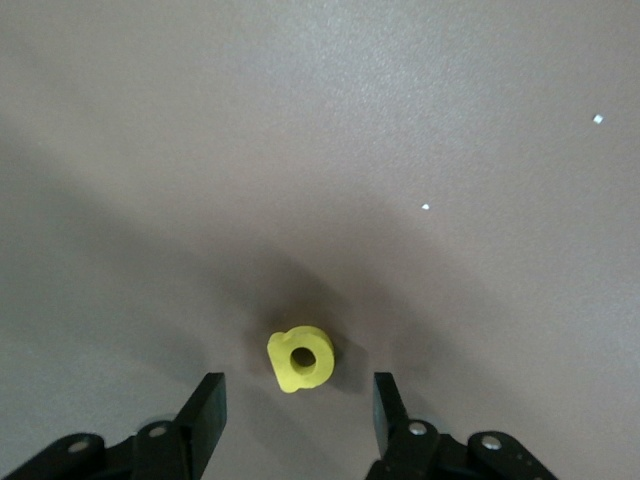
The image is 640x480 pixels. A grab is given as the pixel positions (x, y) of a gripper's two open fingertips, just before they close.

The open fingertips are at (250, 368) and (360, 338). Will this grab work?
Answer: Yes

